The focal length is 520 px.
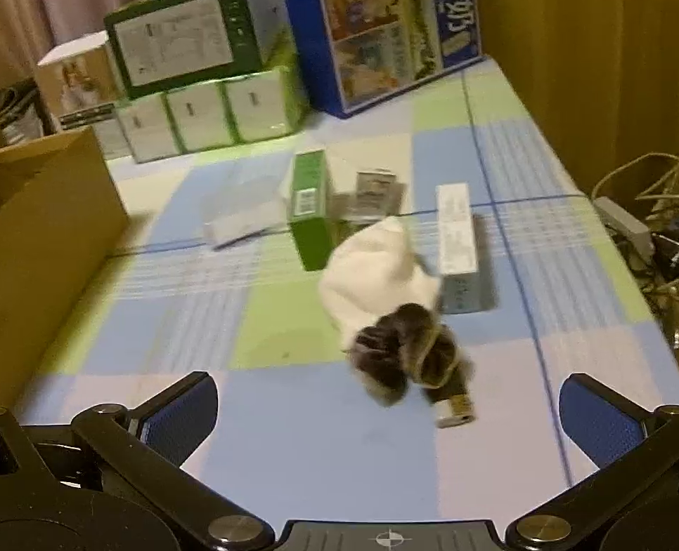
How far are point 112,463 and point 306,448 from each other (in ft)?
0.87

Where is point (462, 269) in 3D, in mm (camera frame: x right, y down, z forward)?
(87, -4, 366)

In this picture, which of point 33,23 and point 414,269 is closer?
point 414,269

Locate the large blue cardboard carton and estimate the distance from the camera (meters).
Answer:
[391,26], 0.664 meters

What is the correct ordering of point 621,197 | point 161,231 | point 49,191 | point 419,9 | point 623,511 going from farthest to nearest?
point 621,197
point 419,9
point 161,231
point 49,191
point 623,511

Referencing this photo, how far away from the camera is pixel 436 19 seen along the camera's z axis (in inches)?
27.50

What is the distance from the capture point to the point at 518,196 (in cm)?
48.7

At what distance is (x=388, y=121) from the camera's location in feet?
2.18

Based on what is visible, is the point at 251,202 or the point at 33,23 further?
the point at 33,23

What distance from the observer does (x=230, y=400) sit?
367mm

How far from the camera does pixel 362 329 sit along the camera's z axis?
35.1 centimetres

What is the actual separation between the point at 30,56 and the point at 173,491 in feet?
6.66

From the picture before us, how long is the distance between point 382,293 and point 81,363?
27.6 cm

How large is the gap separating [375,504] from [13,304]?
0.35m

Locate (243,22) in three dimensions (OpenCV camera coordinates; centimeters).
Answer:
(-12.5, -31.3, 59.8)

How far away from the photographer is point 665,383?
0.960ft

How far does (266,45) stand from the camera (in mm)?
651

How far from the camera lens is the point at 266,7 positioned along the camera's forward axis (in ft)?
2.18
